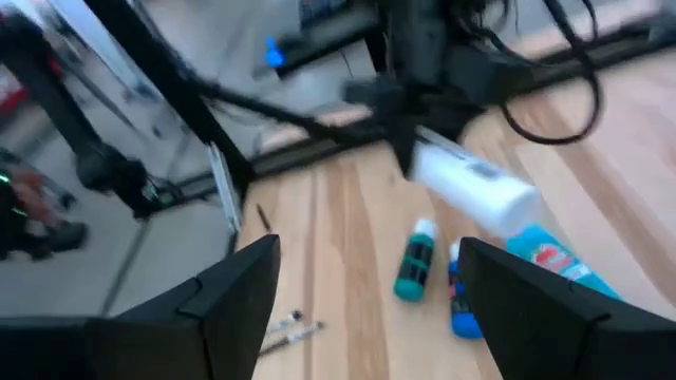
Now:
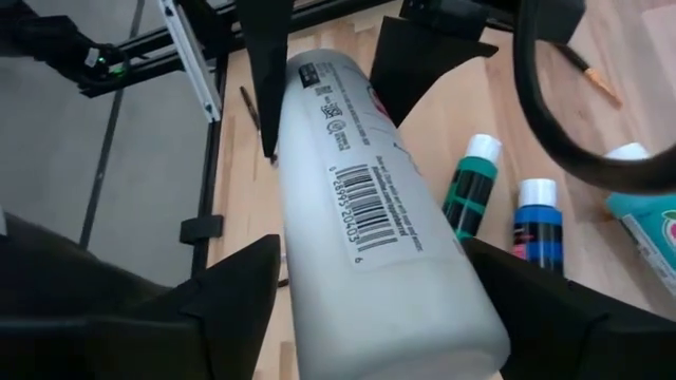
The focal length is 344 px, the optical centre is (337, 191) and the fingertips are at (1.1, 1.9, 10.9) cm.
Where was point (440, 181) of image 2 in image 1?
[398, 255]
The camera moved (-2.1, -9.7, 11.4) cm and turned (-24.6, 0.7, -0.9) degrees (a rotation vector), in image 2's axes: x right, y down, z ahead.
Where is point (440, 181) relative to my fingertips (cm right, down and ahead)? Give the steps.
Same point in image 1: (398, 255)
Lens distortion: small
With the camera's turn undone = (398, 255) rotated by (24.6, -0.7, 0.9) degrees = (395, 106)
Disparity in y = 106 - 181 = -75 px
Pixels from centre = 106 - 191 = -85 px
Depth = (focal length * move down - pixels from centre * move ahead) / disparity = (344 * (-9.7) - (-85) * 11.4) / (-75) = (-3336.8 - (-969)) / (-75) = -2367.8 / (-75) = 31.6 cm
Right of the camera = (x - centre x) * depth / focal length = (440 - 337) * 31.6 / 344 = 9.5 cm
Down from the camera = (y - centre y) * depth / focal length = (181 - 191) * 31.6 / 344 = -0.9 cm
From the fingertips = (right, down, depth) - fingertips = (9.5, -0.9, 31.6) - (1.1, 1.9, 10.9) = (8.4, -2.8, 20.7) cm
Between the fingers? no
